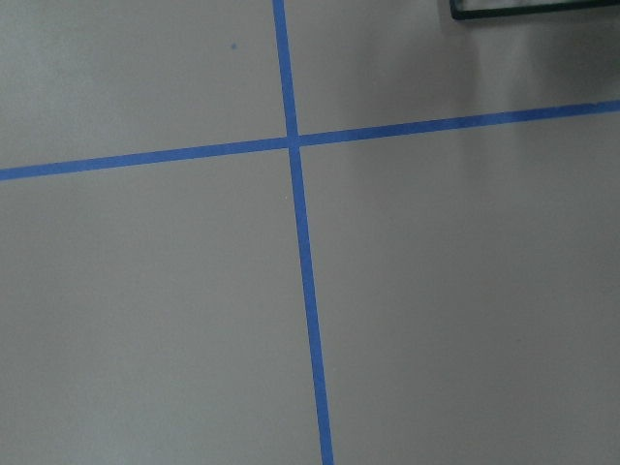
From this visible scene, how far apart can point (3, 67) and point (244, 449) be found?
0.41 meters

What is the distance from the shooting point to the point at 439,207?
40.2 cm

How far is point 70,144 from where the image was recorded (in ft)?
1.34

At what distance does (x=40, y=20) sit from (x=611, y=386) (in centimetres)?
61.3

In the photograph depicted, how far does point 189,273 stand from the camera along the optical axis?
0.40 metres

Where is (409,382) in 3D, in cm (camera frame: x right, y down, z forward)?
(8.8, 13.1, 39.9)

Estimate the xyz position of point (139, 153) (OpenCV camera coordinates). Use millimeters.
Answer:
(-154, -73, 407)

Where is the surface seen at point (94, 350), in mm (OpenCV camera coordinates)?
(-194, 104, 404)

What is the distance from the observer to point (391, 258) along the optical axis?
1.317ft

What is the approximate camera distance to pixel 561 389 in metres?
0.40

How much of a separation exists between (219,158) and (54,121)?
155 mm

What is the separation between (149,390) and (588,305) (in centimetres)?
39.8

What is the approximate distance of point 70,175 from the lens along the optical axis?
1.337 ft

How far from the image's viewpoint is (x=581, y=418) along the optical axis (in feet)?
1.30

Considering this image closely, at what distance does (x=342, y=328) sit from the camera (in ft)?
1.31

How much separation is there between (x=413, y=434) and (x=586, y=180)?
0.898ft

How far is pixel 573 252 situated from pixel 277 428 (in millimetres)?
306

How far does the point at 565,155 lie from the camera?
0.40 meters
